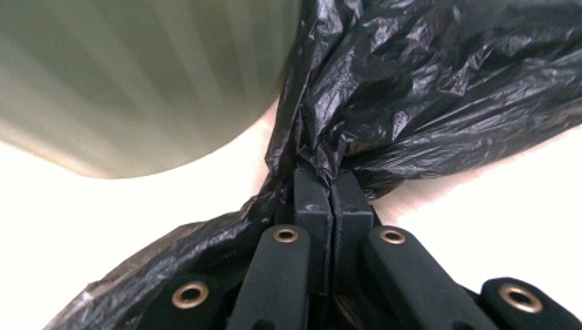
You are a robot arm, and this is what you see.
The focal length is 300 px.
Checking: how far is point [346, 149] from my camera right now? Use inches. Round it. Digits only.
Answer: 4
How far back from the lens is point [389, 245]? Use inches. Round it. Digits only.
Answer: 3
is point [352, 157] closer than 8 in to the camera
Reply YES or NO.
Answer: YES
